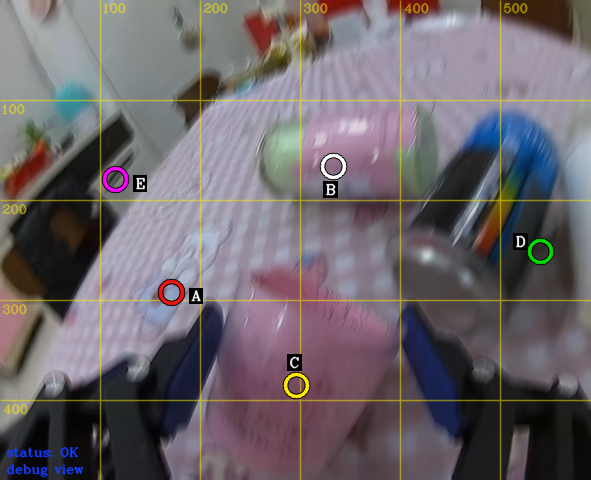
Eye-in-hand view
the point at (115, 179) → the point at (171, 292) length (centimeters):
124.6
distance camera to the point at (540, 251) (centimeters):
14.4
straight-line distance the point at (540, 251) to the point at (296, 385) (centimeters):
16.0
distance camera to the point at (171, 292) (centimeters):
26.8
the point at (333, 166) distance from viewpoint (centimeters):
21.3
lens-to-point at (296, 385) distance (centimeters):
8.5
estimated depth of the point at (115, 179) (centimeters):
124.4
